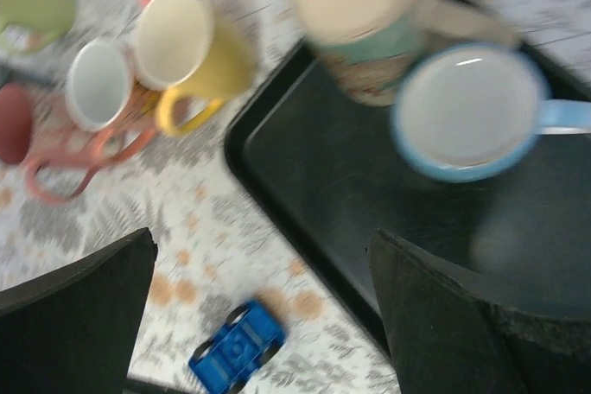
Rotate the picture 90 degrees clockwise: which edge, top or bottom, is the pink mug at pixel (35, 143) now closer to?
top
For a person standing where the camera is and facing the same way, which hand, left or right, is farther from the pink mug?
right
